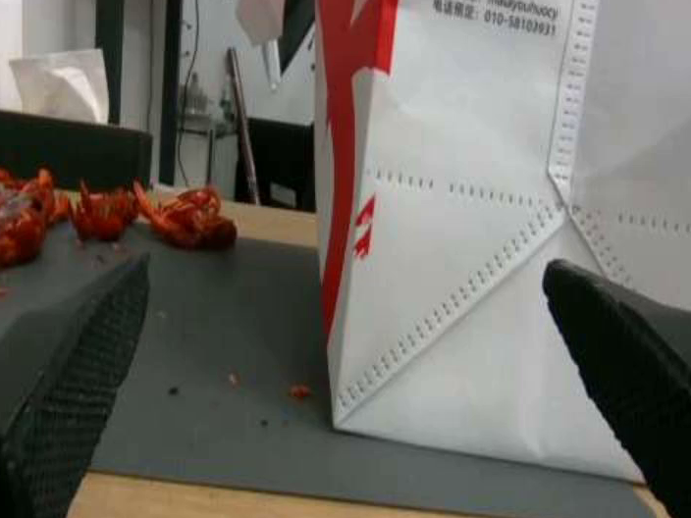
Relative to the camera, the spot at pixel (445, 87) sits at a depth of 0.220 m.
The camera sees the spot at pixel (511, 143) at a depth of 0.228 m.
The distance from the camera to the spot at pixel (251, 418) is 0.240 m.
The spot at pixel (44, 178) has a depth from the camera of 0.490 m.
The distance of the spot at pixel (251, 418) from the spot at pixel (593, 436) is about 0.170 m.
